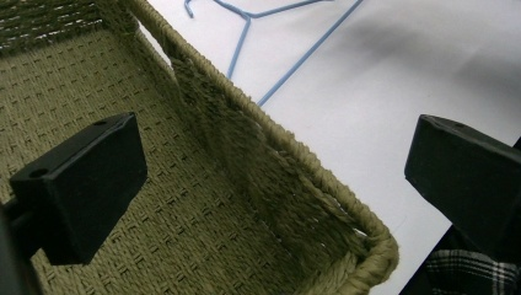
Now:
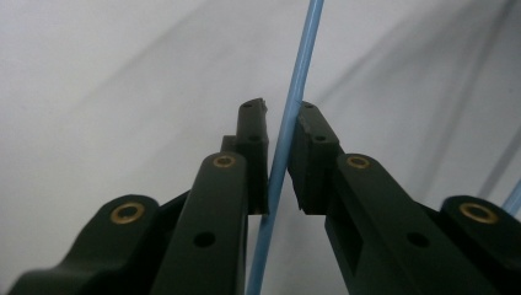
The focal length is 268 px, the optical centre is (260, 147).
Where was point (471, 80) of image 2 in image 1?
[330, 33]
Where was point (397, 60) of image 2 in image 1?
[303, 25]
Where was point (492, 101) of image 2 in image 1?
[336, 39]
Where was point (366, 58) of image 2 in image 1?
[291, 23]
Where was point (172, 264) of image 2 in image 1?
on the gripper
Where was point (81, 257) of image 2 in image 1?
on the gripper
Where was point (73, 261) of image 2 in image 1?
on the gripper
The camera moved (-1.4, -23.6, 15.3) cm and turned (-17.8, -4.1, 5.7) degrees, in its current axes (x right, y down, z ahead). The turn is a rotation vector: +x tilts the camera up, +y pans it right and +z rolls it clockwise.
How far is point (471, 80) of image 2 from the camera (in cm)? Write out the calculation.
In image 1: (330, 33)
Lens distortion: small
With the camera's turn undone = (330, 33) rotated by (17.8, 4.1, -5.7) degrees = (350, -99)
Shift in y = -99 - 80 = -179 px
Pixels from centre = -99 - 147 = -246 px
Depth = (focal length × move down - pixels from centre × move ahead) / shift = (268 × (-23.6) - (-246) × 15.3) / (-179) = (-6324.8 - (-3763.8)) / (-179) = -2561 / (-179) = 14.3 cm
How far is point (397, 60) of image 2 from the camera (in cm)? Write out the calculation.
In image 1: (303, 25)
Lens distortion: small
With the camera's turn undone = (303, 25) rotated by (17.8, 4.1, -5.7) degrees = (315, -106)
Shift in y = -106 - 60 = -166 px
Pixels from centre = -106 - 147 = -253 px
Depth = (focal length × move down - pixels from centre × move ahead) / shift = (268 × (-23.6) - (-253) × 15.3) / (-166) = (-6324.8 - (-3870.9)) / (-166) = -2453.9 / (-166) = 14.8 cm
